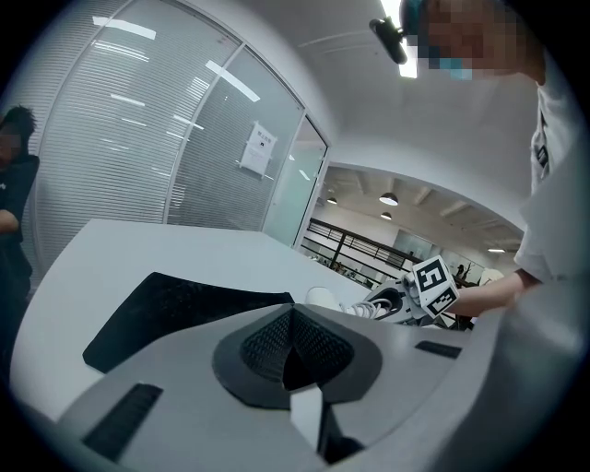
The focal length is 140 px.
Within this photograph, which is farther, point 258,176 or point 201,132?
point 258,176

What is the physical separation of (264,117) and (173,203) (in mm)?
1142

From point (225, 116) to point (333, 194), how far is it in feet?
14.493

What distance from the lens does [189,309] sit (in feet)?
0.661

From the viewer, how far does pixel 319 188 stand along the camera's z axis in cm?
237.4

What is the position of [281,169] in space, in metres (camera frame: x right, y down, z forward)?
(-0.154, -0.807, 1.570)

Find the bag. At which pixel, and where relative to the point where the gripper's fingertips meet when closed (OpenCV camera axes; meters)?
(175, 310), offset (-0.217, 0.077, 0.074)

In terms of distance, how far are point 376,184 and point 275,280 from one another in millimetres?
4740

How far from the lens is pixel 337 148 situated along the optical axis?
2.278 metres

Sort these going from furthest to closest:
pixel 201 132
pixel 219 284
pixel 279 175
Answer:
pixel 279 175 → pixel 201 132 → pixel 219 284

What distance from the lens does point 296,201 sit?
2.087 meters

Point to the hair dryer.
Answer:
(321, 298)

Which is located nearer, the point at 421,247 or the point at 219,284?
the point at 219,284

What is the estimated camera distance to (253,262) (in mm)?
512

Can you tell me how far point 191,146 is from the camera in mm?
780

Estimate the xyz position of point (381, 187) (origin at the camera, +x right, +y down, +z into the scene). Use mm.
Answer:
(2783, -1571, 3926)

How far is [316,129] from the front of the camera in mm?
1809

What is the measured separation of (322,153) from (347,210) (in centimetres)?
293.9

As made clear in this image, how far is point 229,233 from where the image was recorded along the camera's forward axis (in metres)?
0.736
